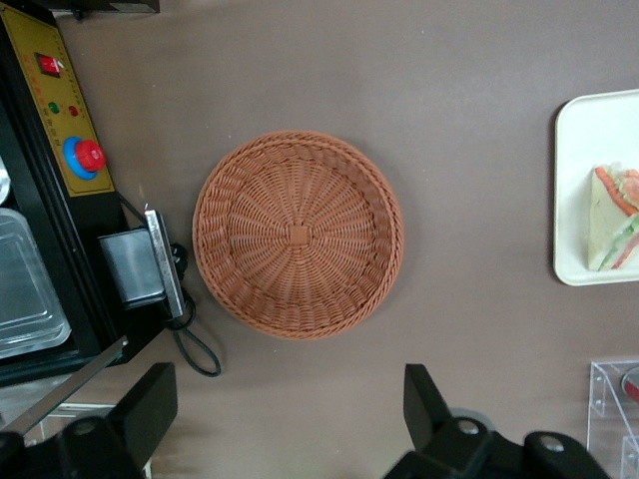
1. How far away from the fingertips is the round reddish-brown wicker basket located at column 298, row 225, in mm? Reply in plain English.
From the end effector fingertips to the round reddish-brown wicker basket it is 410 millimeters.
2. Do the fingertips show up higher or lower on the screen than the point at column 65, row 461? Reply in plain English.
The fingertips are higher in the image.
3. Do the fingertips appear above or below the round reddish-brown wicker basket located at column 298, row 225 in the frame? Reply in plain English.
The fingertips appear below the round reddish-brown wicker basket located at column 298, row 225 in the frame.
